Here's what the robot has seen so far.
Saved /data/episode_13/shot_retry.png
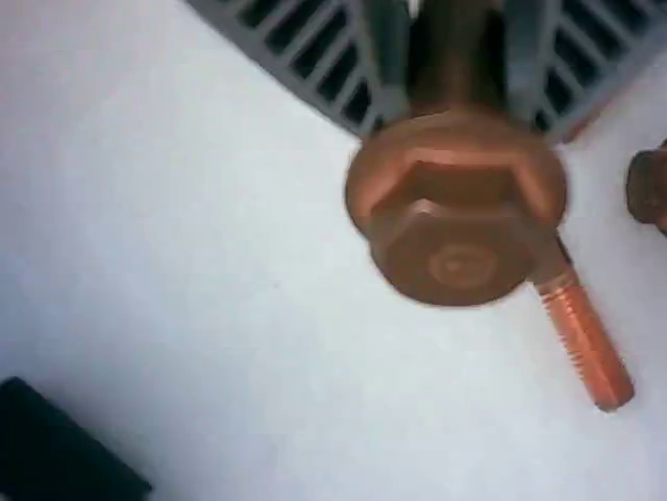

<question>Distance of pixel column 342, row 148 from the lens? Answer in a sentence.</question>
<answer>From where the picture was taken, pixel column 342, row 148 is about 20.9 centimetres away.</answer>
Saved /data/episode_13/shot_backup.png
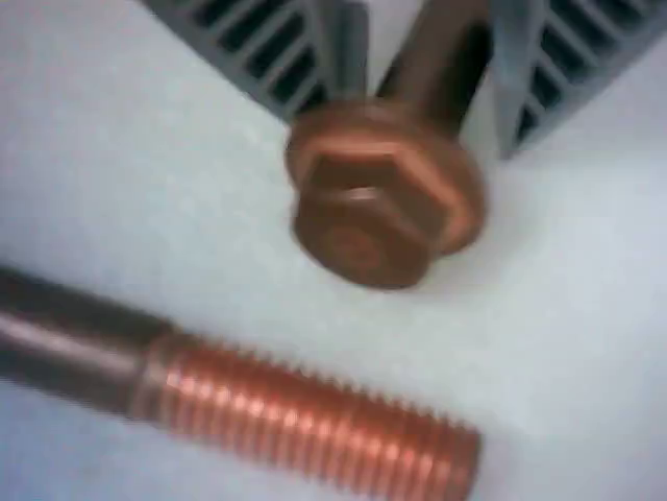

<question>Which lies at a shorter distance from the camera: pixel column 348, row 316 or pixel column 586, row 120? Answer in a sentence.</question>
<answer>Depth-wise, of pixel column 348, row 316 and pixel column 586, row 120, the nearer is pixel column 586, row 120.</answer>
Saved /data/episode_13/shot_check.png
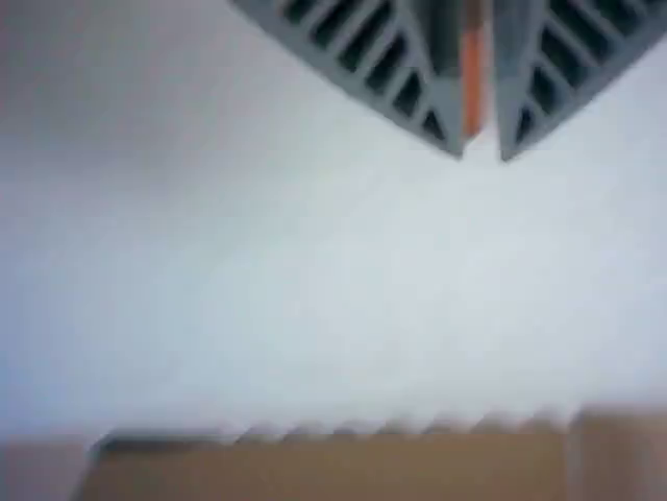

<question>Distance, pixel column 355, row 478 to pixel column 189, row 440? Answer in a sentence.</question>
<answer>The vector from pixel column 355, row 478 to pixel column 189, row 440 has a length of 7.0 centimetres.</answer>
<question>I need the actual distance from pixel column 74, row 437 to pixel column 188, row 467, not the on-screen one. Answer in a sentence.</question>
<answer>The real-world distance between pixel column 74, row 437 and pixel column 188, row 467 is approximately 4.8 centimetres.</answer>
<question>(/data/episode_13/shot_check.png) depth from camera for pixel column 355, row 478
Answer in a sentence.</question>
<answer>The depth of pixel column 355, row 478 is 19.5 centimetres.</answer>
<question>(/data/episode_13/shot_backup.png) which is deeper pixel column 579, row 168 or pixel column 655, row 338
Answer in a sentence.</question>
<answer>Measured from the camera, the farther of pixel column 579, row 168 and pixel column 655, row 338 is pixel column 655, row 338.</answer>
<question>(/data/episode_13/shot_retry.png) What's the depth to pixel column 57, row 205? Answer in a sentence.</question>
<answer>The distance from the camera to pixel column 57, row 205 is 22.1 centimetres.</answer>
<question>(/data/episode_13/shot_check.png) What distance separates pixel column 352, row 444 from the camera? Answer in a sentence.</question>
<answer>The distance between the lens and pixel column 352, row 444 is 20.4 centimetres.</answer>
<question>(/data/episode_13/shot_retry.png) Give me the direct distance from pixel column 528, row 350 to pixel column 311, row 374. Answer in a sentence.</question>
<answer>The estimated distance from pixel column 311, row 374 to pixel column 528, row 350 is 10.0 centimetres.</answer>
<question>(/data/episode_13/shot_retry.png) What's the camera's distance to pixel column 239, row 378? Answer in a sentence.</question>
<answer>Pixel column 239, row 378 is at a depth of 22.9 centimetres.</answer>
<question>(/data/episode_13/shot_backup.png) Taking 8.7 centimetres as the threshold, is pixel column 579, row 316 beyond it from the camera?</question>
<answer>yes</answer>
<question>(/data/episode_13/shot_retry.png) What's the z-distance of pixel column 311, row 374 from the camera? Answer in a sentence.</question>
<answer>The z-distance from the camera to pixel column 311, row 374 is 22.6 centimetres.</answer>
